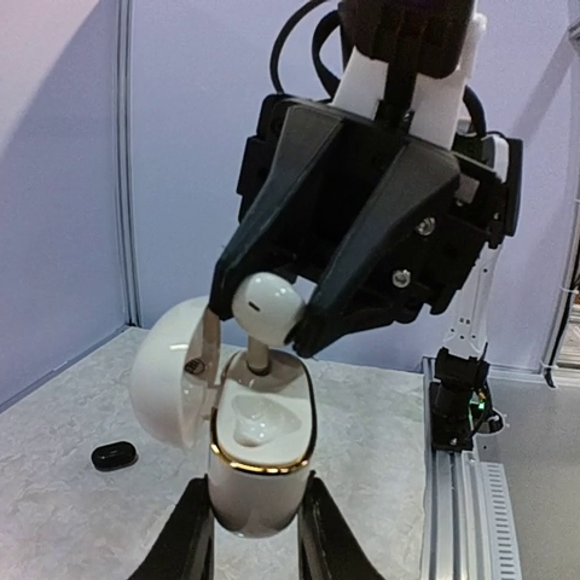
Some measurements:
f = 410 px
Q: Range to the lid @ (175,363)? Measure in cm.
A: Around 8.4 centimetres.
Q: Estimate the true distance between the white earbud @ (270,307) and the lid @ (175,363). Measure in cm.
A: Around 2.4 centimetres.
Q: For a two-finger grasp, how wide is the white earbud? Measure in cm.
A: Around 1.5 centimetres.
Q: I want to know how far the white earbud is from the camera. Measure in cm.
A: Around 9.1 centimetres.
